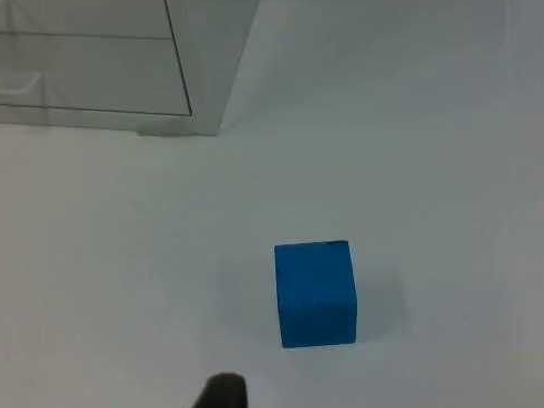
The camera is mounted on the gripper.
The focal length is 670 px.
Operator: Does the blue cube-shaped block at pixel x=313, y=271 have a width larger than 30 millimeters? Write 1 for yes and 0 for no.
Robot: 1
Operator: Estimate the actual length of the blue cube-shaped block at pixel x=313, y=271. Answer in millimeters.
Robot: 67 millimeters.
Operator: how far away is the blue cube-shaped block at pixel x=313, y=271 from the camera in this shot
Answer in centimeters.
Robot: 42.2 centimeters.
